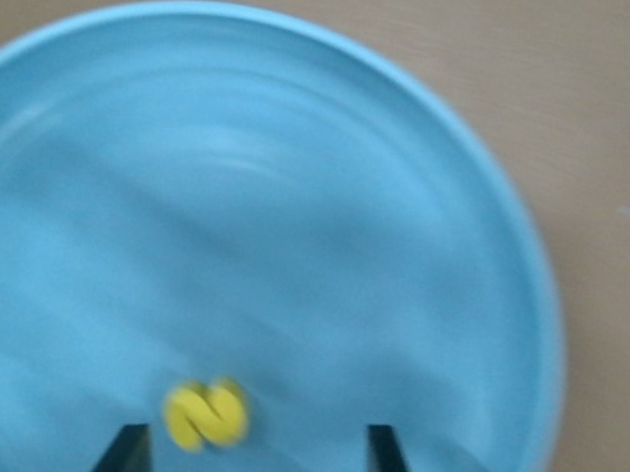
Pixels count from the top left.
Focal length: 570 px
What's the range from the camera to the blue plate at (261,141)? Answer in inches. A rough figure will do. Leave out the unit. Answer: 6
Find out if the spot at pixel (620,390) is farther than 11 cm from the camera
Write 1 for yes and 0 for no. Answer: 1
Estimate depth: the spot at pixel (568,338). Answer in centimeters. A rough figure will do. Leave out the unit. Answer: 18
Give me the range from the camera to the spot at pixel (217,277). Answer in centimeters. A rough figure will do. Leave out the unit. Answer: 17
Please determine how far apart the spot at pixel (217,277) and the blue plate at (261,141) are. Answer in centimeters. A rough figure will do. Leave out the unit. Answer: 4
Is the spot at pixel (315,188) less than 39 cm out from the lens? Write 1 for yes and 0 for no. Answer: 1
